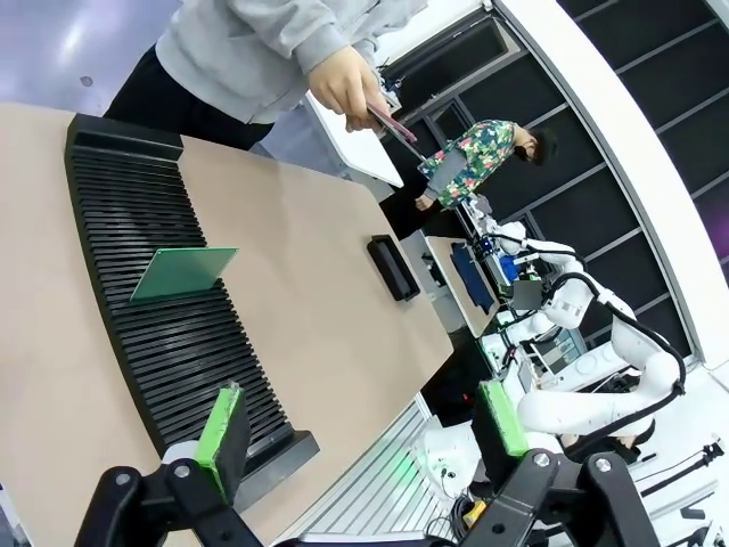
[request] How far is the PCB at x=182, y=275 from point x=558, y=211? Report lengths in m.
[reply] Approximately 4.85 m.
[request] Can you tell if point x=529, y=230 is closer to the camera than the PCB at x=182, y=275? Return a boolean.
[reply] False
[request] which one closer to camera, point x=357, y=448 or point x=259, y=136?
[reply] Point x=357, y=448.
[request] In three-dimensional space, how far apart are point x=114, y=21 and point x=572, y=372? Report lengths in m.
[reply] Approximately 4.98 m.
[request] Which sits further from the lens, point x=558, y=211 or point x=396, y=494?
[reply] Point x=558, y=211.
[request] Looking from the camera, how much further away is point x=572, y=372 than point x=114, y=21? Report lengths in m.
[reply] Approximately 2.09 m.
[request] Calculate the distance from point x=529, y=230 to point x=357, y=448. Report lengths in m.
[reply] Approximately 4.58 m.
